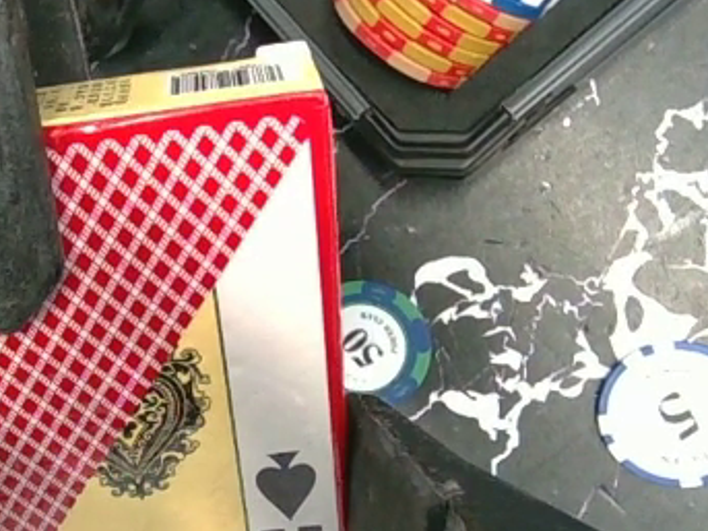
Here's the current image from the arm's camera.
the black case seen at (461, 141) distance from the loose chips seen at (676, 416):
0.10 meters
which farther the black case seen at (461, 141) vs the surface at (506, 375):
The surface at (506, 375)
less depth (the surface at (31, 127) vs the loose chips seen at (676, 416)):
The surface at (31, 127)
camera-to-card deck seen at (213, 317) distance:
0.12 meters
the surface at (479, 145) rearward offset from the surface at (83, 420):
0.10 meters
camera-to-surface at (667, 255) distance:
0.26 meters
